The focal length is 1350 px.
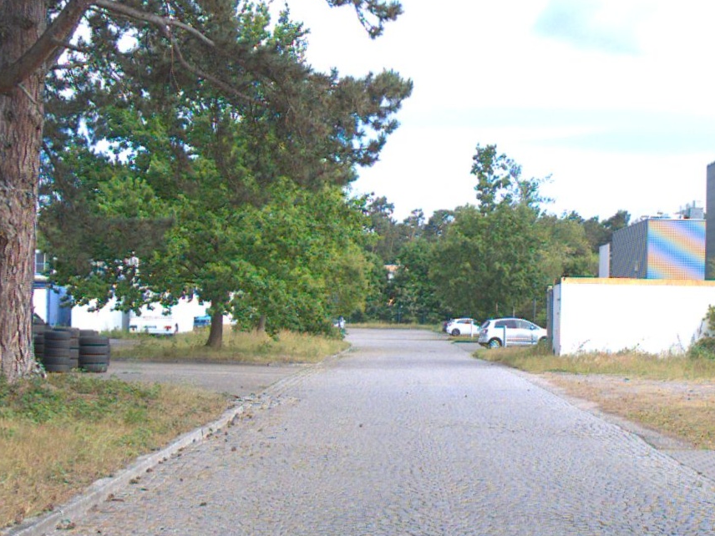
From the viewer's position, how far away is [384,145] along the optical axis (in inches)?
1004

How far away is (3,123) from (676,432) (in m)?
10.3

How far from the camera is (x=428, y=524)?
33.6 feet

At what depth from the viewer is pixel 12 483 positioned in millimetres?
10574

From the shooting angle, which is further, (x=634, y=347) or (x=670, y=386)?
(x=634, y=347)

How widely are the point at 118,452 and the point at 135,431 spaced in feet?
8.31

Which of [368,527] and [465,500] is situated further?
[465,500]

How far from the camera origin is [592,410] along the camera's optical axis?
23745 mm

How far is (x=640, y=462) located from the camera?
1486 cm

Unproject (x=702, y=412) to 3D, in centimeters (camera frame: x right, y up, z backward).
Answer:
(609, -243, -2357)

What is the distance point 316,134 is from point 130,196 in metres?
19.4

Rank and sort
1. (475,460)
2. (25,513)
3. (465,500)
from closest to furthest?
1. (25,513)
2. (465,500)
3. (475,460)

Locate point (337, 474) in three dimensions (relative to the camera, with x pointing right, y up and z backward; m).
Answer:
(-0.20, -1.96, -13.39)

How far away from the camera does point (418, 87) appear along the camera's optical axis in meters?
24.2

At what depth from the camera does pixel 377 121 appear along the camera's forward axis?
2373 centimetres

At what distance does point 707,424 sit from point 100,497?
12.2 metres

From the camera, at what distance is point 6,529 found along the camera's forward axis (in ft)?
30.5

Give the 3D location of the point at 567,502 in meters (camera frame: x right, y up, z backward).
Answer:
(1.80, -1.91, -11.42)

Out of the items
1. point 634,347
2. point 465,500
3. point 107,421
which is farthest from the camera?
point 634,347

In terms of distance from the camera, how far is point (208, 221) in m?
44.4

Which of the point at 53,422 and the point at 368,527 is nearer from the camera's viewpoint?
the point at 368,527

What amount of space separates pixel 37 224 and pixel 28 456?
760cm

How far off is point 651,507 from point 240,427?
9.46m
